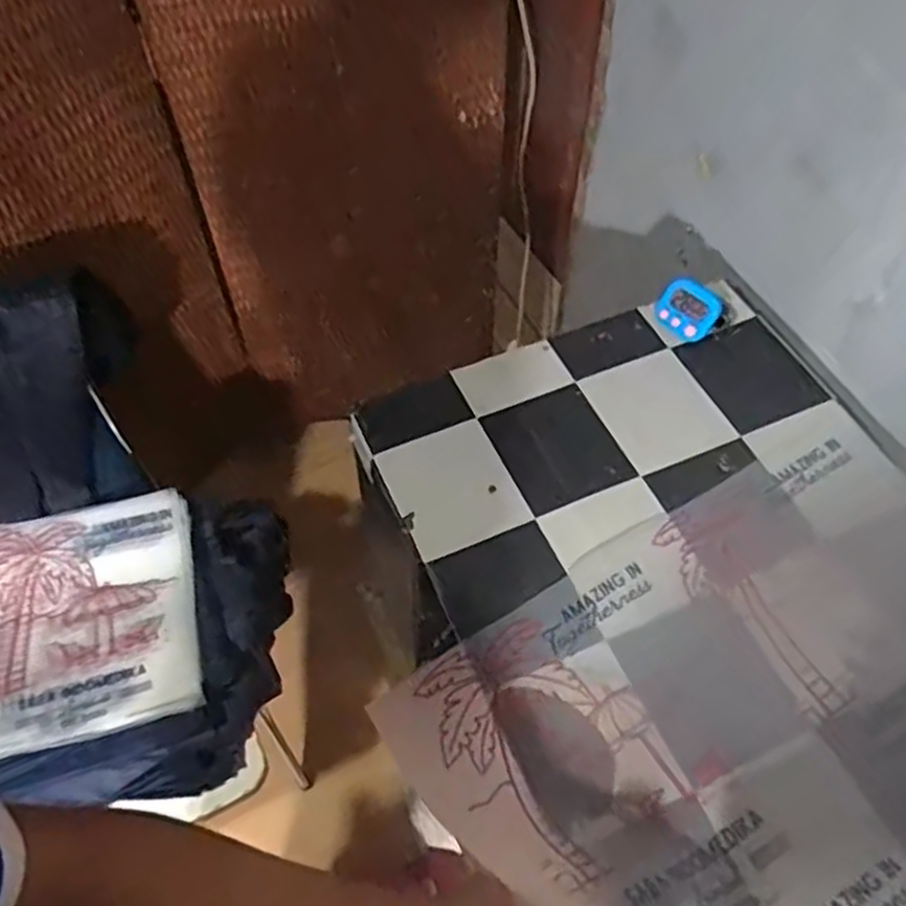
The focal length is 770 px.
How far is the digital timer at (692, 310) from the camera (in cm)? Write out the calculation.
Endpoints: (664, 288), (714, 328)
Actual size ≈ 7.5 cm
Apparent size = √((714 − 664)² + (328 − 288)²) = 64 px
Distance = focal length × actual size ÷ apparent size = 770 × 7.5 ÷ 64 = 90.2 cm
